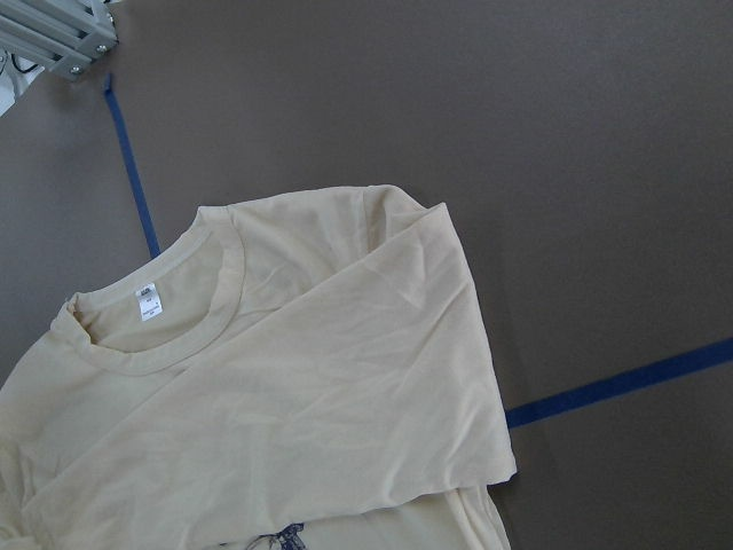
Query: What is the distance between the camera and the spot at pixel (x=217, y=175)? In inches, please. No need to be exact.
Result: 15 in
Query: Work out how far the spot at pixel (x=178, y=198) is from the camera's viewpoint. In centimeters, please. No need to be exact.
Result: 41 cm
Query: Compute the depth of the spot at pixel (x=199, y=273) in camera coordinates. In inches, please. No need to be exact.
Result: 15 in
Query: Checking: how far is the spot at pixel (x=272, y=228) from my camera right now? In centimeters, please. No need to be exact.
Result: 36 cm
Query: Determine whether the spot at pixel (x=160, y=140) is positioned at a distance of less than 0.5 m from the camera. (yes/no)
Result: yes
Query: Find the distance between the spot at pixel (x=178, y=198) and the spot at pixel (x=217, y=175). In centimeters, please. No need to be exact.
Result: 4 cm
